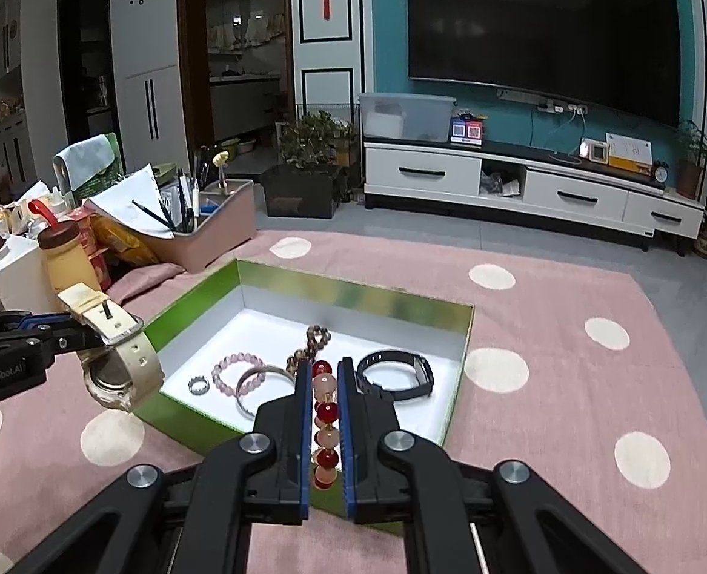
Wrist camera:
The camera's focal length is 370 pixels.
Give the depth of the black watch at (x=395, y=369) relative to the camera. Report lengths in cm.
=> About 37.0 cm.
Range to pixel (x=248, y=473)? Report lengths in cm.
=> Estimated at 6.8 cm.
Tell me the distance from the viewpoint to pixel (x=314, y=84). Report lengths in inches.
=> Estimated at 78.4 in.
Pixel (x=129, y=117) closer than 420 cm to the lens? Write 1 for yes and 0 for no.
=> 1
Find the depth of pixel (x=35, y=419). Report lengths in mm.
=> Close to 267 mm.
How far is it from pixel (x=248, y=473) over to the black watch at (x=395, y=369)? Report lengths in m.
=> Best guess: 0.312 m.
